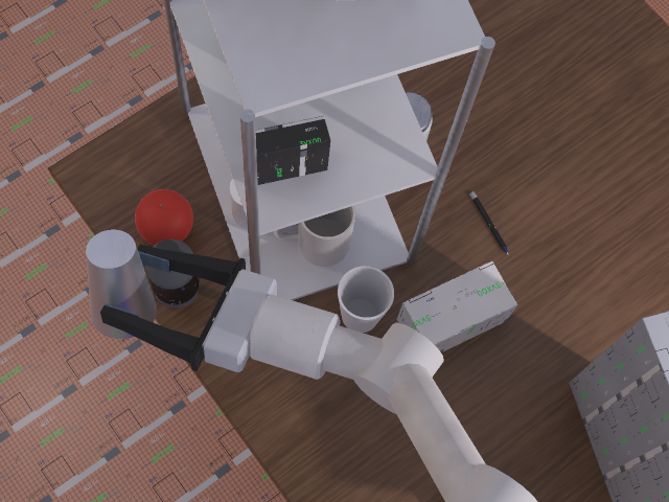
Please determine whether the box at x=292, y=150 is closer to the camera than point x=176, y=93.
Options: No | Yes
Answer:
Yes
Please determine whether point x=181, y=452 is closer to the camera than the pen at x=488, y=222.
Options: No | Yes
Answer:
No
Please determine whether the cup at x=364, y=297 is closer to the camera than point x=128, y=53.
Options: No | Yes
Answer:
Yes
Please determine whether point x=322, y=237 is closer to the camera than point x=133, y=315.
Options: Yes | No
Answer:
No
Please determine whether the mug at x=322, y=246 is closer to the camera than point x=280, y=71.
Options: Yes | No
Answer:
No
